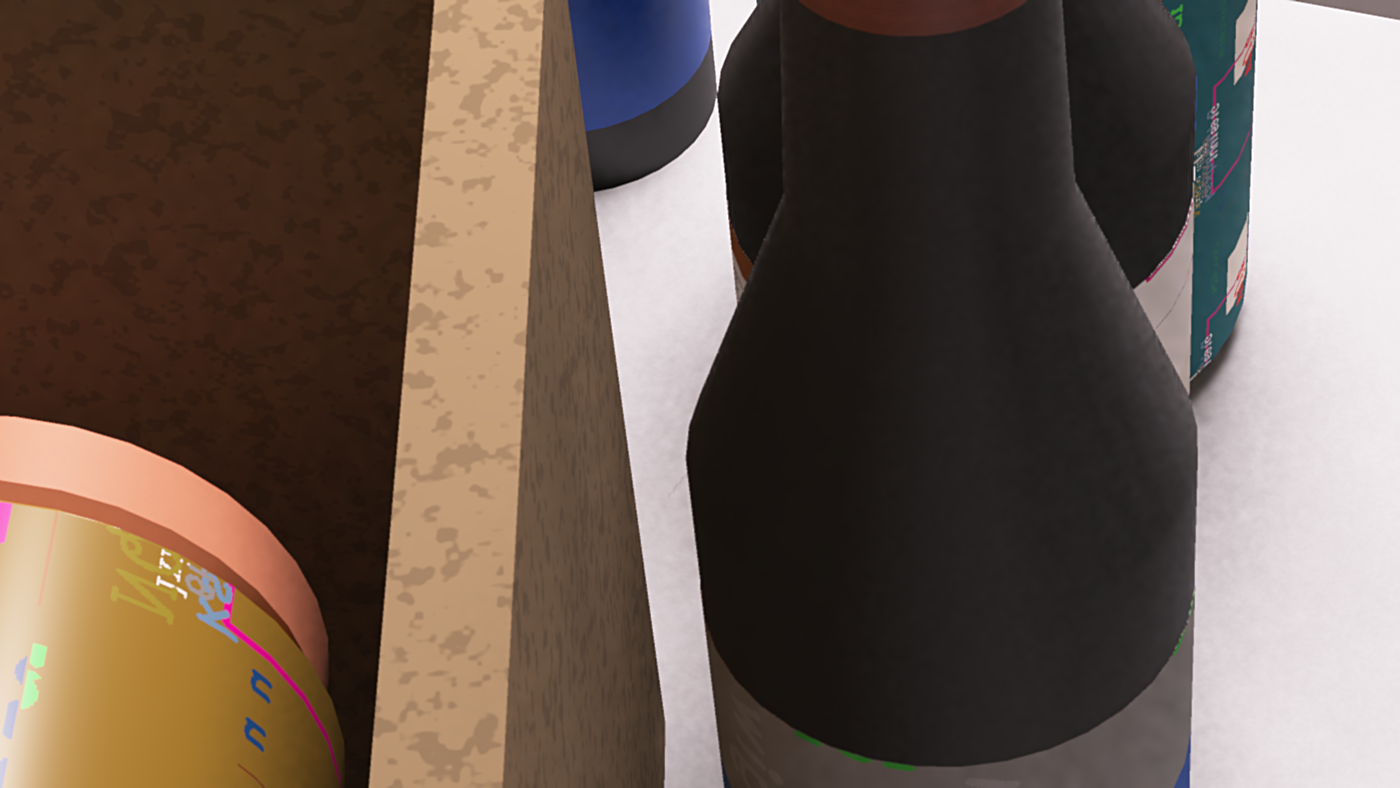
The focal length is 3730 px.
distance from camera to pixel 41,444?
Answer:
roughly 455 millimeters
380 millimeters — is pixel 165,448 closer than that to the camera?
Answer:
no
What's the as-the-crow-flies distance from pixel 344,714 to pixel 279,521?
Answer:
roughly 44 millimeters
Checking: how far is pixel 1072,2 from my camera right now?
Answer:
roughly 477 millimeters
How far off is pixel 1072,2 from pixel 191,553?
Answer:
roughly 132 millimeters
